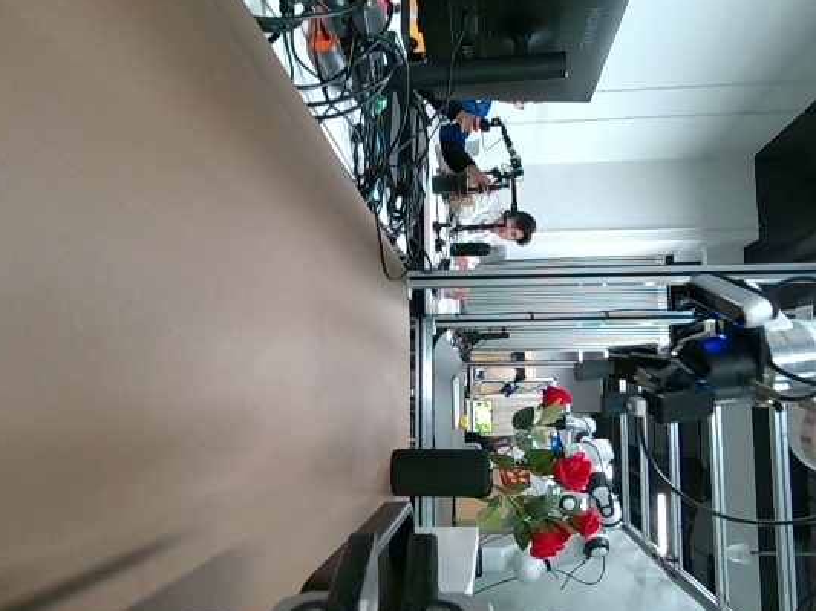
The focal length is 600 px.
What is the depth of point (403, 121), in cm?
102.0
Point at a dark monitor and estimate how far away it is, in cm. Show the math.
Pixel: (495, 19)
Opposite edges: (423, 35), (614, 35)
Span in the image = 614 - 423 = 191 px
Physical span ~ 30.3 cm
Depth = focal length * physical span / span in the image = 600 * 30.3 / 191 = 95.2 cm
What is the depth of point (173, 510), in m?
0.376
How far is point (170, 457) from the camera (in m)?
0.374
